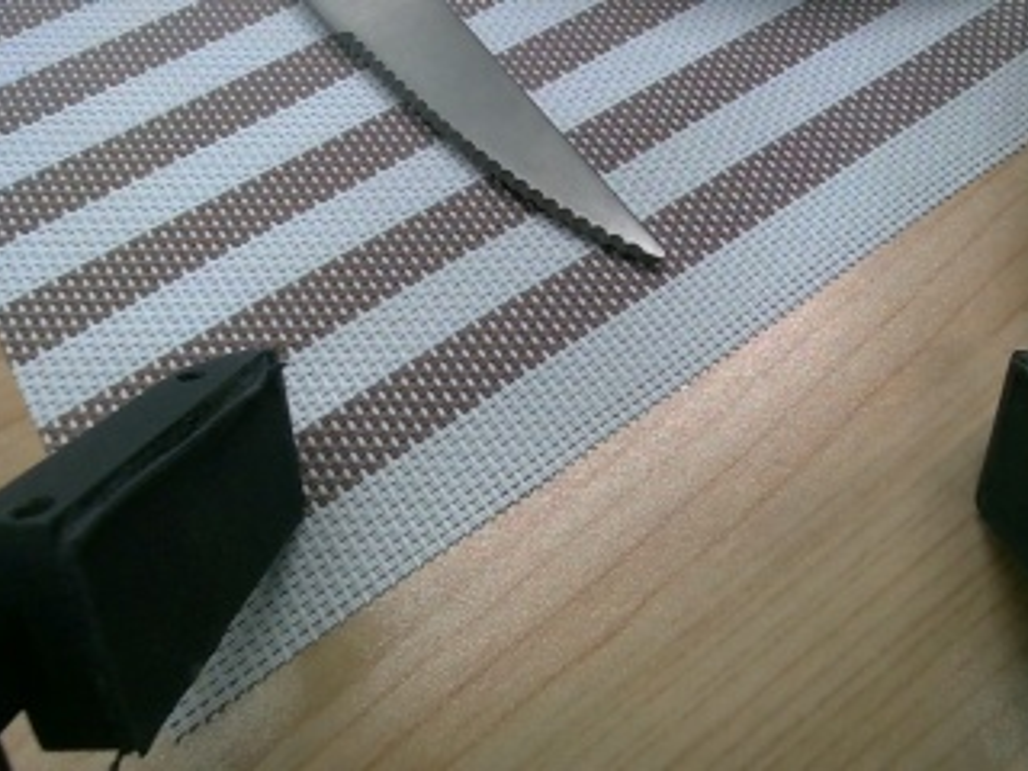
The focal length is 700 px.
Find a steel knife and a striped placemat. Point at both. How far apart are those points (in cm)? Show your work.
Steel knife: pixel (493, 123), depth ≈ 11.8 cm
Striped placemat: pixel (236, 242), depth ≈ 11.1 cm
Difference in the image plane ≈ 4.6 cm
Depth difference = 11.8 − 11.1 = 0.7 cm
Total distance = √(difference in the image plane² + depth difference²) = √(4.6² + 0.7²) = 4.7 cm
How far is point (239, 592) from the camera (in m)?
0.072
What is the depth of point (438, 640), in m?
0.088
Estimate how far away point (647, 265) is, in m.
0.109
